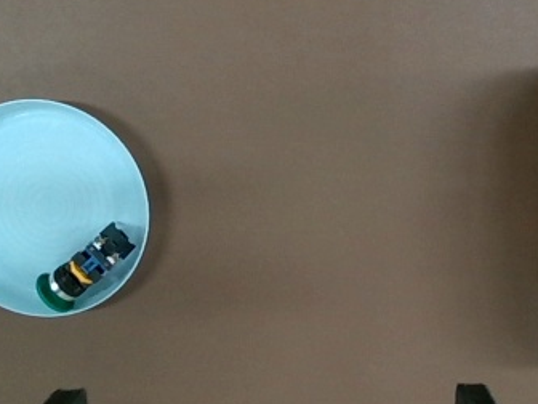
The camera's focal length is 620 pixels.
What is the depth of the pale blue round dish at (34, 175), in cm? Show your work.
True size: about 18.4 cm
Opposite edges: (40, 100), (40, 316)
Apparent size = 316 - 100 = 216 px
Distance from the camera = focal length * true size / apparent size = 620 * 18.4 / 216 = 52.8 cm
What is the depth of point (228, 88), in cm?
51.4
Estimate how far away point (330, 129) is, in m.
0.52
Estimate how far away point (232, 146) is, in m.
0.52
